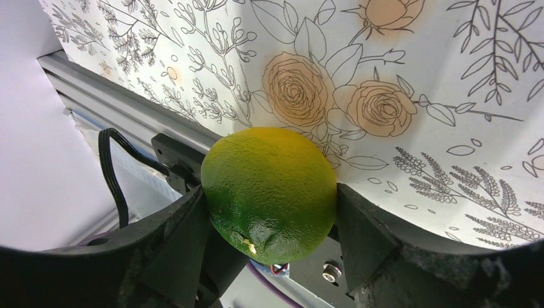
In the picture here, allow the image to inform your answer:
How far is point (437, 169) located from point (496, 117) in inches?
1.20

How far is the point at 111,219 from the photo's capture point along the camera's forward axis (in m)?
0.50

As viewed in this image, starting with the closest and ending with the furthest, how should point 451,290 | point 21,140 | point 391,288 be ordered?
point 451,290
point 391,288
point 21,140

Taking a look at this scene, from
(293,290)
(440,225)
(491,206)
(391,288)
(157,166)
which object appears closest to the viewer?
(391,288)

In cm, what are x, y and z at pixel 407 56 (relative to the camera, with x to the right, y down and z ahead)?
(4.7, -3.6, 9.8)

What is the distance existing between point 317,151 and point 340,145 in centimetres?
1.5

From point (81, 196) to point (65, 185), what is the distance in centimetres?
3.5

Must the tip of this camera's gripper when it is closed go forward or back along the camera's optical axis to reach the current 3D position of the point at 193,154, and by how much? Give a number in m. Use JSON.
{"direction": "forward", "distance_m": 0.076}

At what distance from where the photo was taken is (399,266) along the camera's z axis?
2.38 inches

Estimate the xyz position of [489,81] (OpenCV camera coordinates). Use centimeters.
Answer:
(7.0, -2.4, 8.9)

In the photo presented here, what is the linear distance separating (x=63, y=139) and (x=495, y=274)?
485 mm

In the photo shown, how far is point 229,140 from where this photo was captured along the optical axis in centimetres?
13.2

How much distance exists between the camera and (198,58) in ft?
0.53

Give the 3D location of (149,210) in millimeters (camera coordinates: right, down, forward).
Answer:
(-197, 83, 434)

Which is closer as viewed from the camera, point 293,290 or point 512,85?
point 512,85

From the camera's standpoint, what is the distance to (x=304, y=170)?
0.12 metres

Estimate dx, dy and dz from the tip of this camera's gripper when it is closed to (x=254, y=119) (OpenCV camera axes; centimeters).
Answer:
(-1.1, -4.1, 1.7)

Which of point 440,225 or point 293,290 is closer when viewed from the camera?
point 440,225

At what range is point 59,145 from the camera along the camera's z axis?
1.273ft

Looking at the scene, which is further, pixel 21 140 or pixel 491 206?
pixel 21 140

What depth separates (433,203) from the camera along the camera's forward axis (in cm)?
12.8

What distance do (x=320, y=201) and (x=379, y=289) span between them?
51 mm

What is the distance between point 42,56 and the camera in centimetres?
33.1

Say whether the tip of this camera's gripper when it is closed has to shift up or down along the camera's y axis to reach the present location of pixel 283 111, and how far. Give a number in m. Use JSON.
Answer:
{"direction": "up", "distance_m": 0.042}

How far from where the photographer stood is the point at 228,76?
0.16 meters

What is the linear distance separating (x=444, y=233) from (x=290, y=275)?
162 millimetres

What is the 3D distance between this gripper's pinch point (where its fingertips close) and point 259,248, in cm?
3.3
